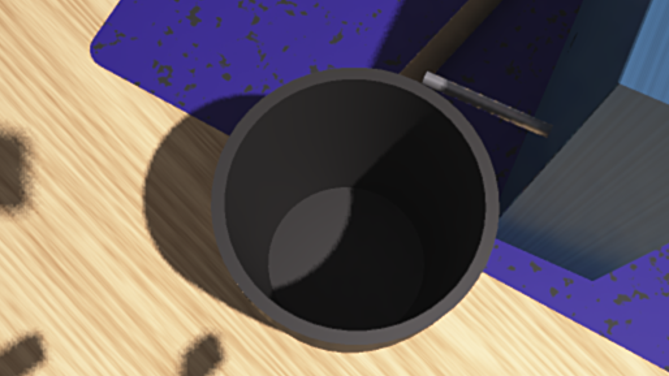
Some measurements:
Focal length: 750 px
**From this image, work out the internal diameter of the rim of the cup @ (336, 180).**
85 millimeters.

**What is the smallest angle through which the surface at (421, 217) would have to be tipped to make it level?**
83°.

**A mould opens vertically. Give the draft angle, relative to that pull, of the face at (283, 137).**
2°.

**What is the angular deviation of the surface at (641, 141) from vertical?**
0°.

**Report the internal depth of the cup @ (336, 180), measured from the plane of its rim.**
100 millimeters.

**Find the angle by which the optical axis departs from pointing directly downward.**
17°.

